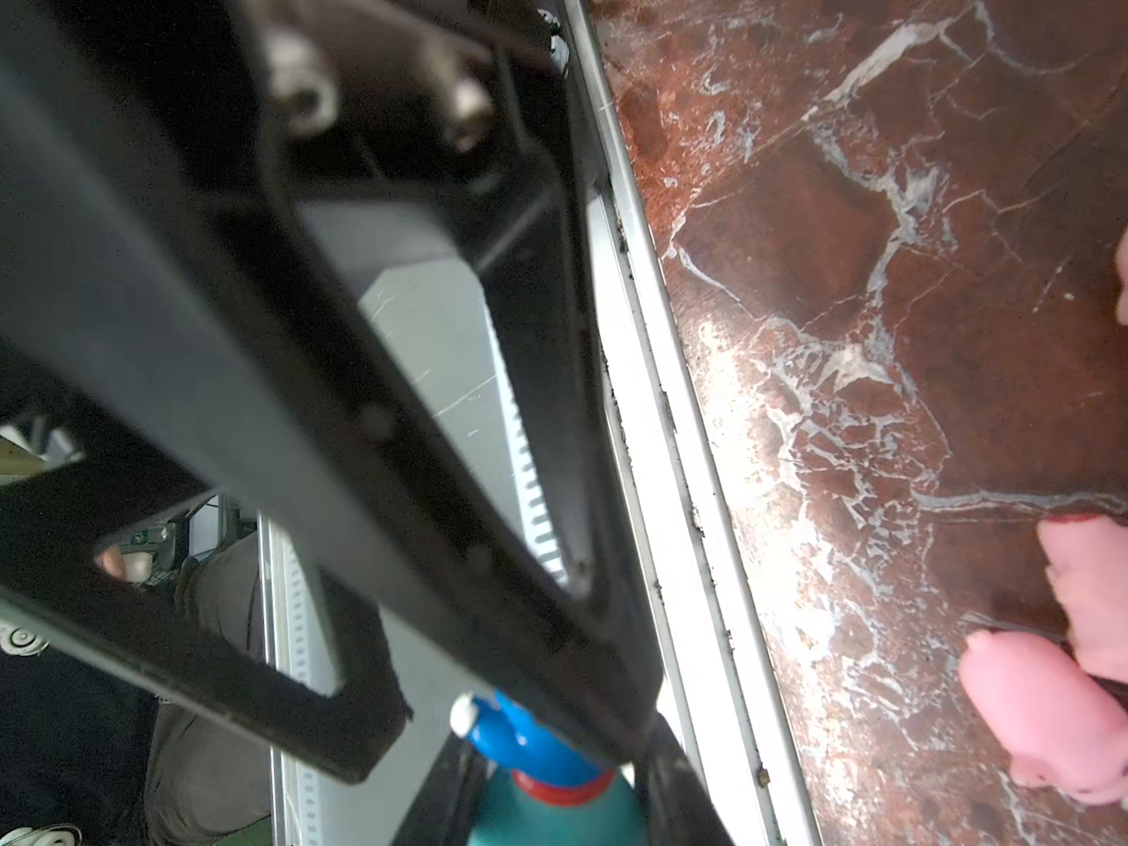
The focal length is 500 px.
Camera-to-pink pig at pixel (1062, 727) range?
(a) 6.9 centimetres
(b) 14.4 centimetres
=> b
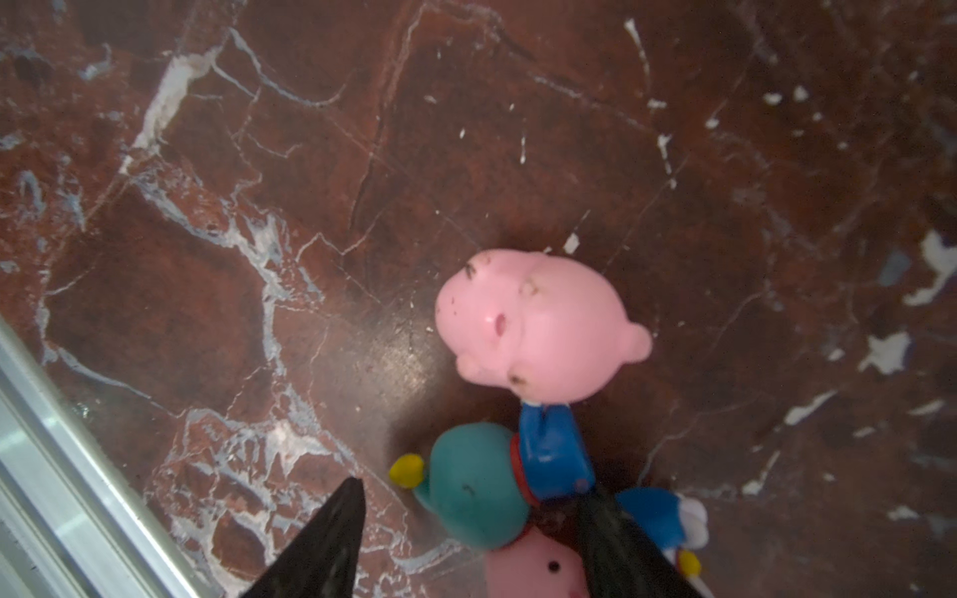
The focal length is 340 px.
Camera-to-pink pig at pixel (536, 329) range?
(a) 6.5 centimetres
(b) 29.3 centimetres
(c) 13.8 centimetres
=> a
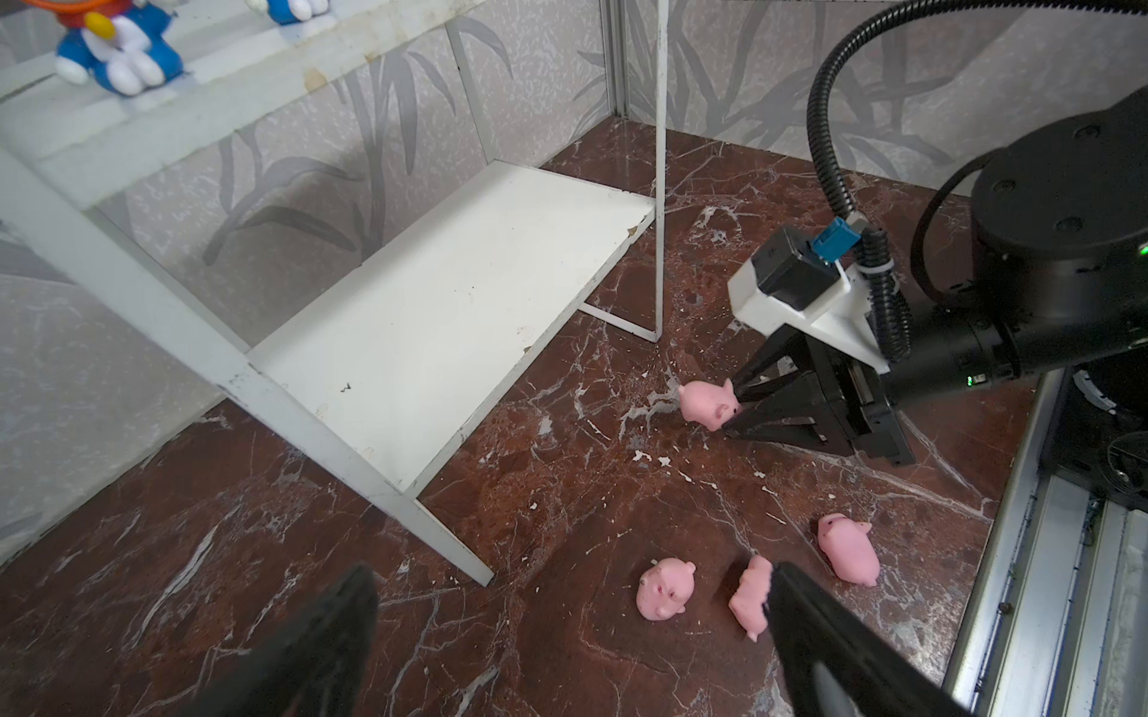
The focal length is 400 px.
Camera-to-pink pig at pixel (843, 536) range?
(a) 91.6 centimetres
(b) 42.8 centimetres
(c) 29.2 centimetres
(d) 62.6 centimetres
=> c
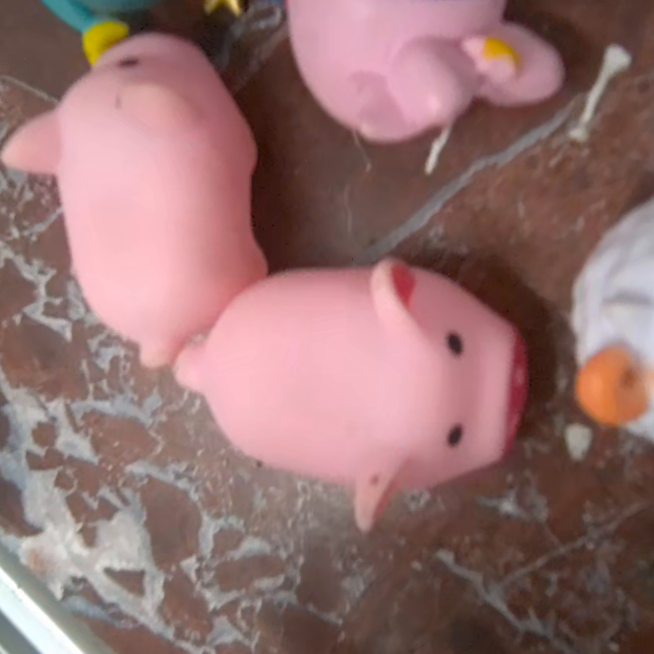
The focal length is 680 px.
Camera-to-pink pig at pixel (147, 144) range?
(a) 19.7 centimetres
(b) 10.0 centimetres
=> b
